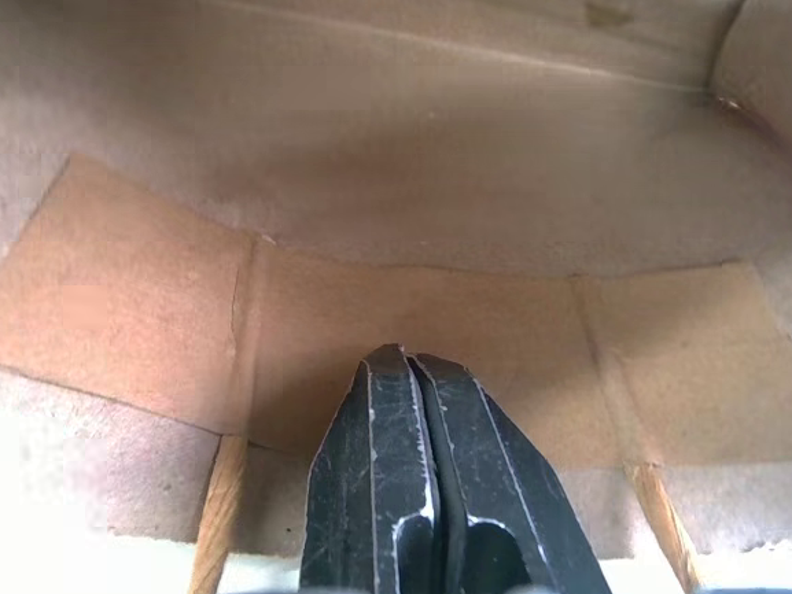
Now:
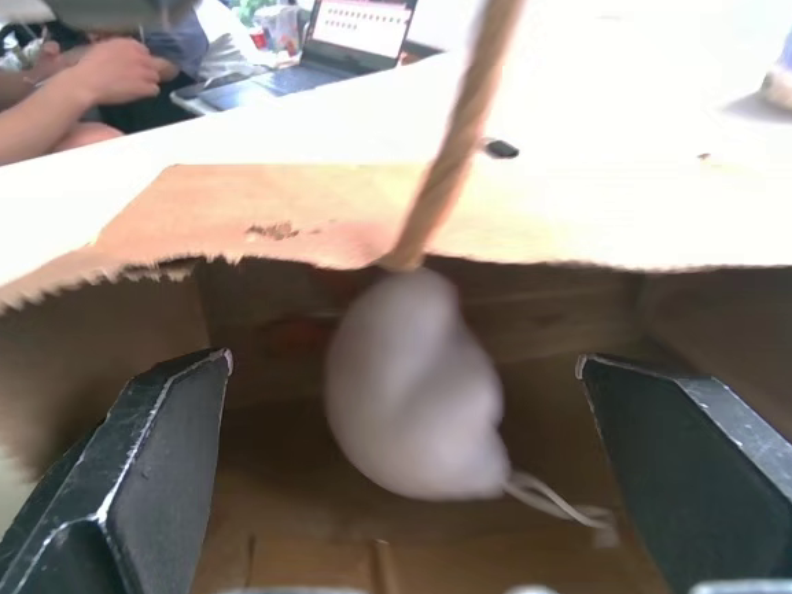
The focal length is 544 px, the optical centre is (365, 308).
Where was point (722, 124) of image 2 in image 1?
out of view
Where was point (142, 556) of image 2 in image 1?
on the gripper
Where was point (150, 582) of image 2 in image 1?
on the gripper
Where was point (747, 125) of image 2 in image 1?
out of view
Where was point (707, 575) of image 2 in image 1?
on the gripper
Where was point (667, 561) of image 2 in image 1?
on the gripper
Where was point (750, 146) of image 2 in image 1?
out of view
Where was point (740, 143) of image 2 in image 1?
out of view
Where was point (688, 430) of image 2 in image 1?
on the gripper
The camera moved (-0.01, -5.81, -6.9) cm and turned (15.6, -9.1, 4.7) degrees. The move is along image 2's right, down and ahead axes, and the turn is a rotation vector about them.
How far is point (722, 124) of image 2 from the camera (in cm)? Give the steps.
Same point in image 1: out of view, so can't triangulate
Depth ~ 39.7 cm
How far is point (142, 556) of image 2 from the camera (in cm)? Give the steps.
Same point in image 1: it moves with the camera, so can't triangulate
Depth ~ 6.1 cm
